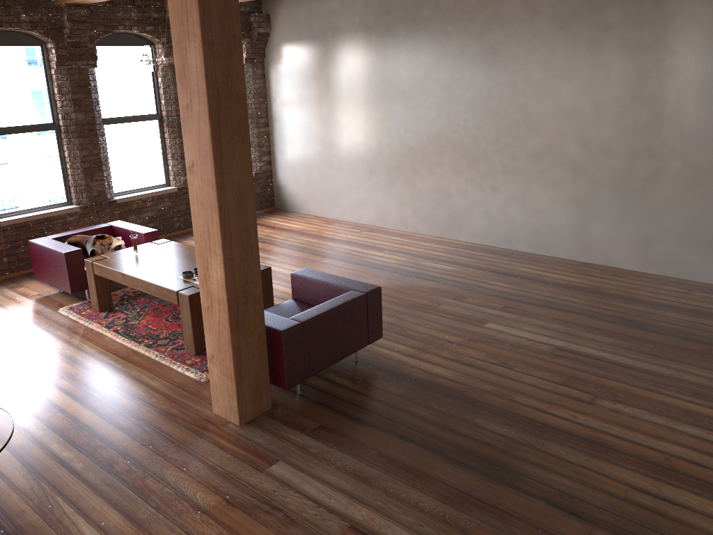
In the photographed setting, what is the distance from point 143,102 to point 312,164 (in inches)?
104

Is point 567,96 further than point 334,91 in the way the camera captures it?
No

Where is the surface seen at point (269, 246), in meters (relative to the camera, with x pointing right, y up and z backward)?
(-1.17, -0.11, -8.28)

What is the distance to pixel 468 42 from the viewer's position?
7.50m

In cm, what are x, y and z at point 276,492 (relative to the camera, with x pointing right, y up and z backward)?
(-45, -142, -346)

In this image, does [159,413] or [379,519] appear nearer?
[379,519]

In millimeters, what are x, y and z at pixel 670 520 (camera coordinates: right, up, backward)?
(1603, -1432, -3145)

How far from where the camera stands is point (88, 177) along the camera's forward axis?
7969 mm

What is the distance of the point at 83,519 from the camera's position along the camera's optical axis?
3.31 metres

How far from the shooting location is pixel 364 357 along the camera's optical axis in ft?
16.5

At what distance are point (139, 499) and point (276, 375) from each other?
118 centimetres

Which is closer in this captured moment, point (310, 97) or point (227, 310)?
point (227, 310)

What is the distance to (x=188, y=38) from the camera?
11.6 ft

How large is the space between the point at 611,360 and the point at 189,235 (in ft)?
20.2

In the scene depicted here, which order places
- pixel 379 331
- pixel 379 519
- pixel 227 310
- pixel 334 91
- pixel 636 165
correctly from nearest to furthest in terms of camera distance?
1. pixel 379 519
2. pixel 227 310
3. pixel 379 331
4. pixel 636 165
5. pixel 334 91

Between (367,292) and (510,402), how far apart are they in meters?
1.32

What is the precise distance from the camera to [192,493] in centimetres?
348

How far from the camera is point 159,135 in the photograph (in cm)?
885

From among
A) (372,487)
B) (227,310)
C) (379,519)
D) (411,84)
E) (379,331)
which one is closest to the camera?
(379,519)

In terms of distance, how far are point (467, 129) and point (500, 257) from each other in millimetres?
1665

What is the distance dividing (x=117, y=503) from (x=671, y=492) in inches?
119

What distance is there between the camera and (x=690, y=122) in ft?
20.1

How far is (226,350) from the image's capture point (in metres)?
4.00
